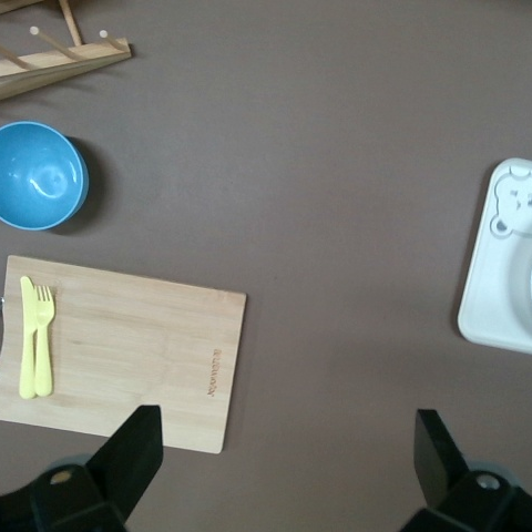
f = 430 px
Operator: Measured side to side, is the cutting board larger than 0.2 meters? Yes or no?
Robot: yes
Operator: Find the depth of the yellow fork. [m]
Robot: 0.591 meters
